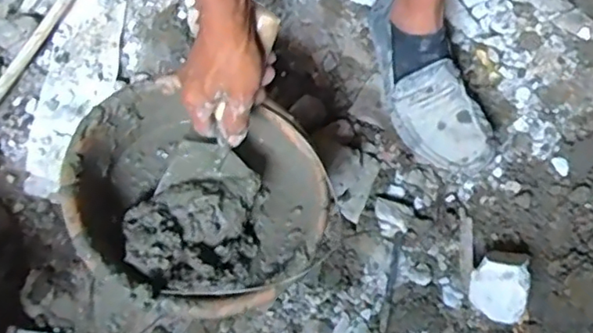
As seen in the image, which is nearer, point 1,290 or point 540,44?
point 1,290

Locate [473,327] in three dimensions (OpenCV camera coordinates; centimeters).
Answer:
(22.4, 20.4, 72.7)

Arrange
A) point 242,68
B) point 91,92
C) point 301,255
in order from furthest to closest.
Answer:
point 91,92
point 301,255
point 242,68

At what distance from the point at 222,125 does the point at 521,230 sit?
438 mm

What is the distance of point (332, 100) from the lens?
2.632 feet

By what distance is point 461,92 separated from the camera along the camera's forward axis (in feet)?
2.46

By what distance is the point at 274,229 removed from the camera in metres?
0.61

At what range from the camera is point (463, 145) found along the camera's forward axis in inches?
29.31

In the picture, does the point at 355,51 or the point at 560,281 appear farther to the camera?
the point at 355,51

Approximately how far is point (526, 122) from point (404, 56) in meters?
0.20

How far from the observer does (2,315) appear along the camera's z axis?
72.3cm

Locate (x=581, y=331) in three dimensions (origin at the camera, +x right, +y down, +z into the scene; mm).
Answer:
(350, 202, 703)

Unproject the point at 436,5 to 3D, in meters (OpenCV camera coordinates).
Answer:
(0.165, -0.190, 0.674)

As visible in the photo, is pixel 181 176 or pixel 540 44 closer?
pixel 181 176

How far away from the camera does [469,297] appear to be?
72.1cm

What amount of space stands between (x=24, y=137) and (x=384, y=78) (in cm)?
49.9

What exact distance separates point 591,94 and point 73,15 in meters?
0.75

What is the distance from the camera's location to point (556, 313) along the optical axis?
0.71 metres

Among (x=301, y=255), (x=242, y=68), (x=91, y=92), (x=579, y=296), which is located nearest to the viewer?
(x=242, y=68)

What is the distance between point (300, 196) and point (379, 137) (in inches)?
8.67

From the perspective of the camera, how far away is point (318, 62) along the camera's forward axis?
32.04 inches

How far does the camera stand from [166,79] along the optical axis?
0.60 meters

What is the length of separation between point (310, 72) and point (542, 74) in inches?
13.09
